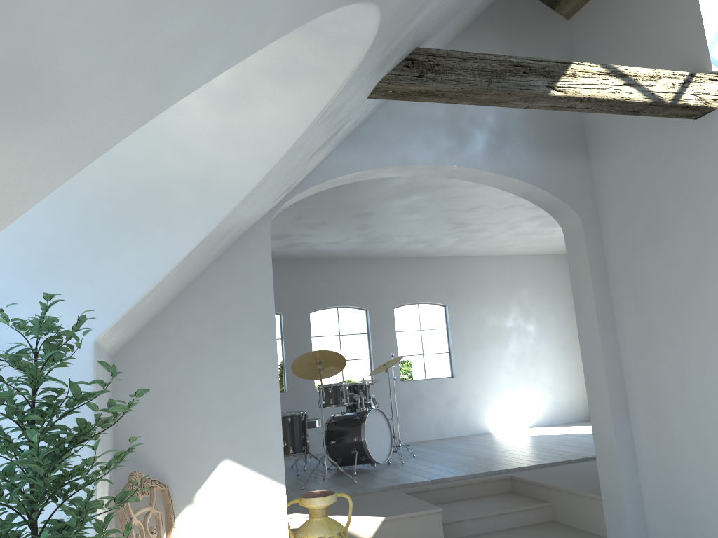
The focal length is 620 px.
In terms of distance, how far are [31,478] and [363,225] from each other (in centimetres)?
610

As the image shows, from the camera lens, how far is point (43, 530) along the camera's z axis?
199cm

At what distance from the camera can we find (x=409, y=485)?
6.07 meters

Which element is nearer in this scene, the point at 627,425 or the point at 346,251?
the point at 627,425

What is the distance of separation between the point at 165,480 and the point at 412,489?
112 inches

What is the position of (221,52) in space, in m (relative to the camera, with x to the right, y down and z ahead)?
(-0.25, -0.39, 1.12)

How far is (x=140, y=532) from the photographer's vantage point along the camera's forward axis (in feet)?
11.1

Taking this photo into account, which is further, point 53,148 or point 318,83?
point 318,83

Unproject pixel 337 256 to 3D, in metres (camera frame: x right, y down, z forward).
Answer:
(-0.33, -0.19, 9.71)

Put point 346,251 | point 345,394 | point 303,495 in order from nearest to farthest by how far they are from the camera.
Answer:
point 303,495, point 345,394, point 346,251

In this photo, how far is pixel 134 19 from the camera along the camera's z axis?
78 centimetres

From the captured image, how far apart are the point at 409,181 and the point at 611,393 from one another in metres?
2.71

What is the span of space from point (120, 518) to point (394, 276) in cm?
725

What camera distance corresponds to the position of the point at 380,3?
183cm

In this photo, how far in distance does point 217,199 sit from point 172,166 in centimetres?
25

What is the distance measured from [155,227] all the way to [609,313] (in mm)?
3715

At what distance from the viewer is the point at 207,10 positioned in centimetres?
93

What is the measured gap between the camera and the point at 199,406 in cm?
392

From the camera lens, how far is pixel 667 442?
451 cm

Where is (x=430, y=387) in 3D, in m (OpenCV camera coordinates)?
(1.14, 1.89, 9.93)

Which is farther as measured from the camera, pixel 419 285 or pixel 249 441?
pixel 419 285

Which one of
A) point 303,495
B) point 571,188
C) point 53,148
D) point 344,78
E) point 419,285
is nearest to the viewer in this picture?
point 53,148

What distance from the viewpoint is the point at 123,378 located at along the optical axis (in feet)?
12.5
